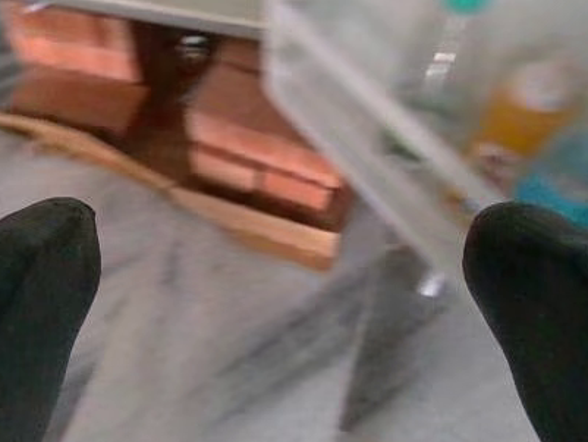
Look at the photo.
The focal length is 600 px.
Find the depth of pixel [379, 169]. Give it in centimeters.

51.3 cm

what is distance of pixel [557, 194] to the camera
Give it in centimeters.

40.1 cm

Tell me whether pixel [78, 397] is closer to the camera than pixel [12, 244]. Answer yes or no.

no

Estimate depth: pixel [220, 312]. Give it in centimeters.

79.8 cm

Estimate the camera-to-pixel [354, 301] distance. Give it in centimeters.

81.3 cm

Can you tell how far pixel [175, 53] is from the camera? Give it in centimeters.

98.2 cm

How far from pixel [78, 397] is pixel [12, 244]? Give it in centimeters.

73.5 cm

